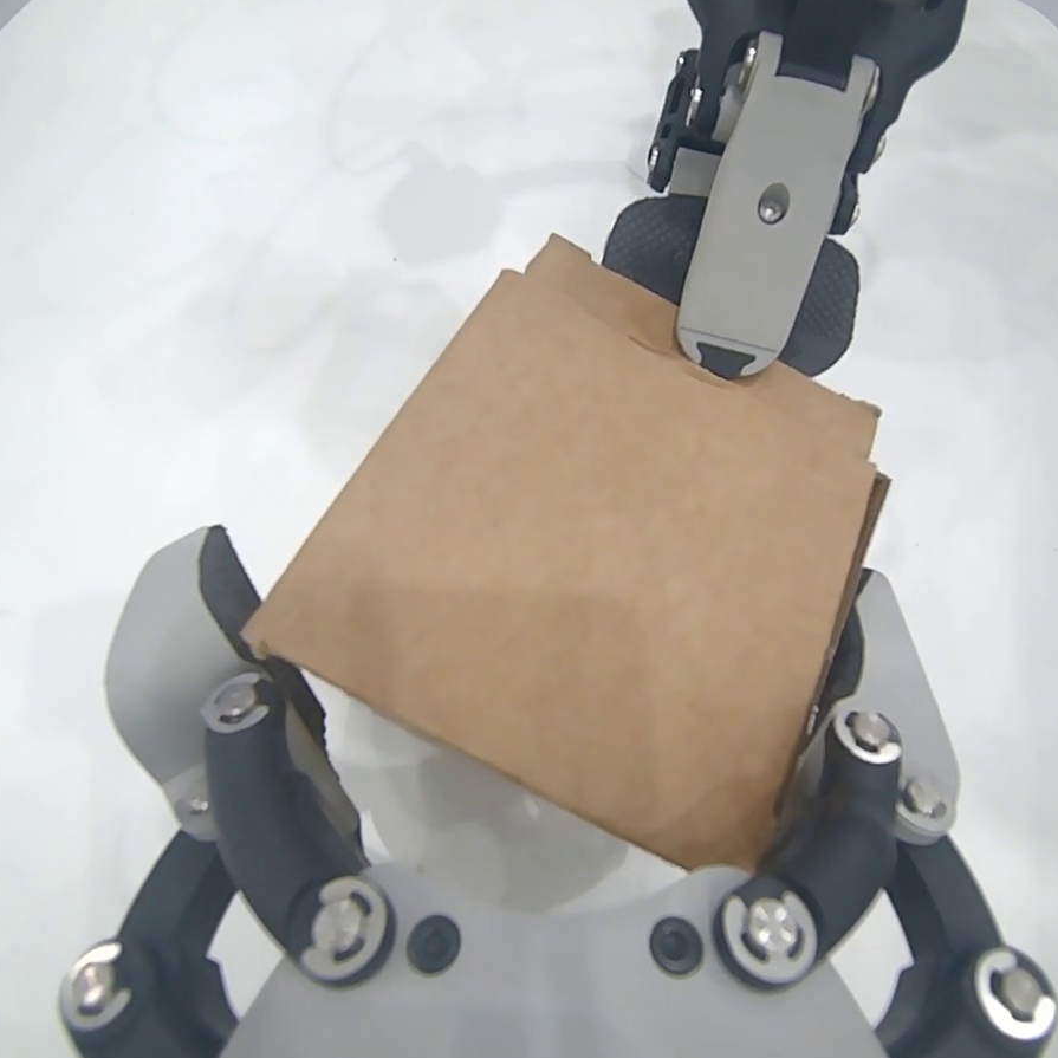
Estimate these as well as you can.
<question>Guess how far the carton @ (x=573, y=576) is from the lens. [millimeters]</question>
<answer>92</answer>
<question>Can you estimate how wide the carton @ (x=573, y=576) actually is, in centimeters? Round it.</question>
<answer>8</answer>
